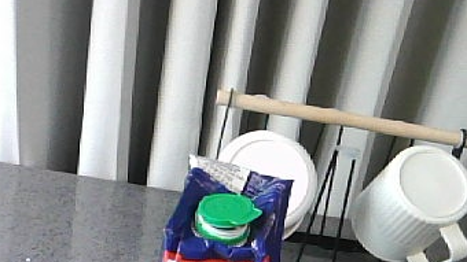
From the image, the width of the cup seen at (411, 206) is estimated at 12 centimeters.
